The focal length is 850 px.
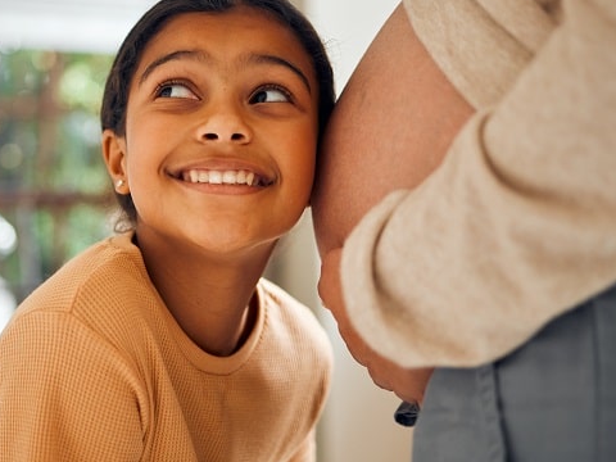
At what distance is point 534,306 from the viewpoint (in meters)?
0.63

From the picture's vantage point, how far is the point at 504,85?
0.73 meters

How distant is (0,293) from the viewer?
13.7 ft

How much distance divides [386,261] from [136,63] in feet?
1.87

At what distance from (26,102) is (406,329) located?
3944 mm

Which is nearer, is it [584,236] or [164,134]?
[584,236]

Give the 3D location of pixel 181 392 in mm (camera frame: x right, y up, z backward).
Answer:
(-155, -197, -1030)

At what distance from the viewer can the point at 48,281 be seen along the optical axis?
3.24ft

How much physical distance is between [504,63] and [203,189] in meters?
0.40

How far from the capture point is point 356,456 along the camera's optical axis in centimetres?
225

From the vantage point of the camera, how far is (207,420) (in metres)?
1.06

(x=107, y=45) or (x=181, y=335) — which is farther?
(x=107, y=45)

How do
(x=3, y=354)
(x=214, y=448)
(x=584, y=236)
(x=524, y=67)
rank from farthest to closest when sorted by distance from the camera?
(x=214, y=448) → (x=3, y=354) → (x=524, y=67) → (x=584, y=236)

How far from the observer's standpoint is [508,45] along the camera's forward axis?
2.40 feet

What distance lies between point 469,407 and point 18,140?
12.8ft

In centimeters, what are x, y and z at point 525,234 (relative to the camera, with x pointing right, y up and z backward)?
(15, 0, -61)

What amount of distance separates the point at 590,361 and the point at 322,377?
721 mm

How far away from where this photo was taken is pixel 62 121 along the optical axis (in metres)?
4.32

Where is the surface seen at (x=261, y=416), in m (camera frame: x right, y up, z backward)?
(-0.06, -0.25, -1.16)

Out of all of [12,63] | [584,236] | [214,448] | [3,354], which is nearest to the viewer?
[584,236]

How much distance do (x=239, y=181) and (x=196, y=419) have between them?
0.30m

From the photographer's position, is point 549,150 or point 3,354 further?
point 3,354

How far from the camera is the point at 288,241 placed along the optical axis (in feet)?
5.67
